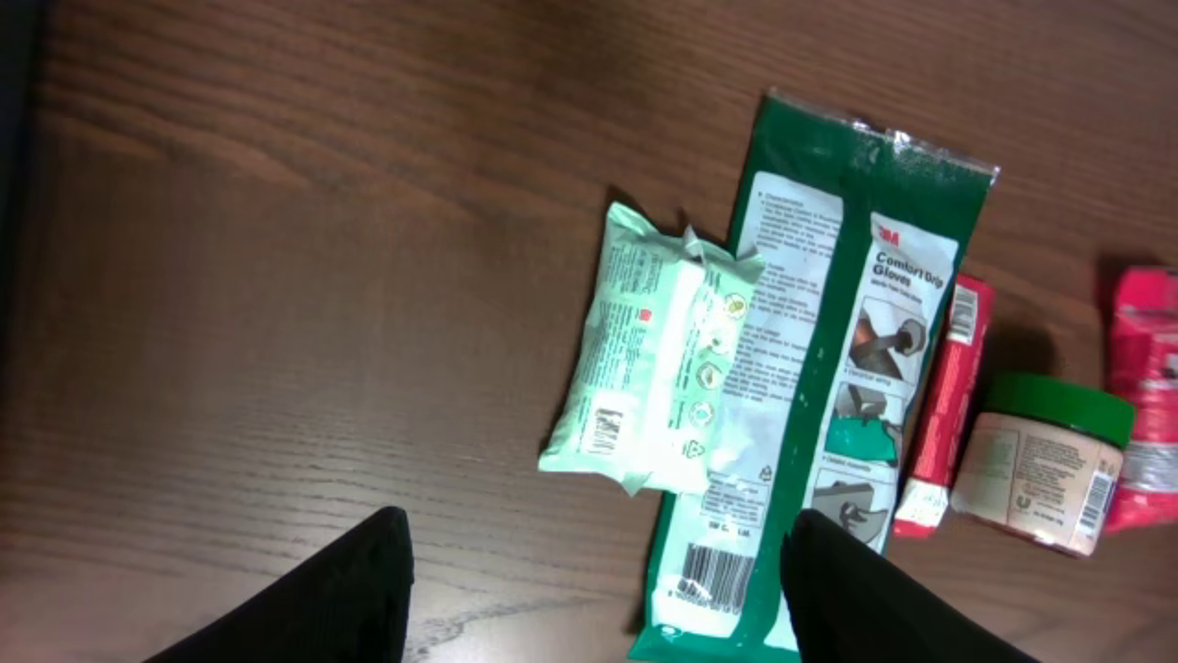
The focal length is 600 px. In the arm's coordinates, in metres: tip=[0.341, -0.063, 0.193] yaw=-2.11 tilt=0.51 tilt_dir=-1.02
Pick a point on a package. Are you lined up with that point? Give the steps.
Package: pixel (669, 312)
Going straight down, the gripper lands at: (486, 397)
Offset right in the image: about 0.080 m
Offset up in the image: about 0.041 m
Image right, in the arm's axes = (cos(yaw), sin(yaw)) = (cos(-2.11), sin(-2.11)) = (-0.513, -0.858)
Image up, in the arm's axes = (-sin(yaw), cos(yaw)) = (0.858, -0.513)
Move = offset right * image right + offset up * image up = 0.080 * (-0.513, -0.858) + 0.041 * (0.858, -0.513) = (-0.006, -0.090) m
Target = tip + move = (0.341, -0.063) + (-0.006, -0.090) = (0.335, -0.153) m
Length of the move = sqrt((-0.006)^2 + (-0.090)^2) = 0.090 m
Lined up (within 0.02 m)? 0.090 >= 0.02, so no
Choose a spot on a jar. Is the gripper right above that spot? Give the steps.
Jar: pixel (1050, 441)
Going straight down, the gripper lands at: (486, 397)
Offset right in the image: about 0.278 m
Offset up in the image: about -0.021 m
Image right, in the arm's axes = (cos(yaw), sin(yaw)) = (cos(-2.11), sin(-2.11)) = (-0.513, -0.858)
Image up, in the arm's axes = (-sin(yaw), cos(yaw)) = (0.858, -0.513)
Move = offset right * image right + offset up * image up = 0.278 * (-0.513, -0.858) + (-0.021) * (0.858, -0.513) = (-0.161, -0.228) m
Target = tip + move = (0.341, -0.063) + (-0.161, -0.228) = (0.180, -0.291) m
Length of the move = sqrt((-0.161)^2 + (-0.228)^2) = 0.279 m
Lined up (within 0.02 m)? 0.279 >= 0.02, so no
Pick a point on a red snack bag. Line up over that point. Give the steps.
Red snack bag: pixel (1143, 376)
Going straight down, the gripper lands at: (486, 397)
Offset right in the image: about 0.394 m
Offset up in the image: about 0.008 m
Image right, in the arm's axes = (cos(yaw), sin(yaw)) = (cos(-2.11), sin(-2.11)) = (-0.513, -0.858)
Image up, in the arm's axes = (-sin(yaw), cos(yaw)) = (0.858, -0.513)
Move = offset right * image right + offset up * image up = 0.394 * (-0.513, -0.858) + 0.008 * (0.858, -0.513) = (-0.195, -0.342) m
Target = tip + move = (0.341, -0.063) + (-0.195, -0.342) = (0.146, -0.405) m
Length of the move = sqrt((-0.195)^2 + (-0.342)^2) = 0.394 m
Lined up to begin with (within 0.02 m)? 0.394 >= 0.02, so no
